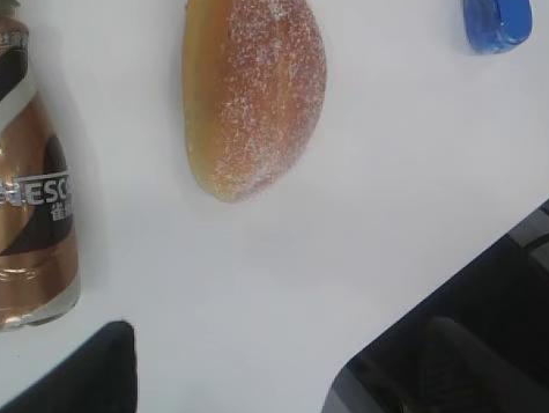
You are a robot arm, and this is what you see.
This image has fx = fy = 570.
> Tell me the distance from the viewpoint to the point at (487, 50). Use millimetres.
The z-distance from the camera to the point at (487, 50) is 310 millimetres.
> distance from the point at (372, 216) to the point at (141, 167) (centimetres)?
The point at (372, 216) and the point at (141, 167) are 13.4 centimetres apart.
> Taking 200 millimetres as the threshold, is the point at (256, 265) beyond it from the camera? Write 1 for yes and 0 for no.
1
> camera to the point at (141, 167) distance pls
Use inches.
The camera is separated from the point at (141, 167) by 12.1 inches.
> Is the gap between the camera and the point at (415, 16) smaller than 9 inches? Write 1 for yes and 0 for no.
0
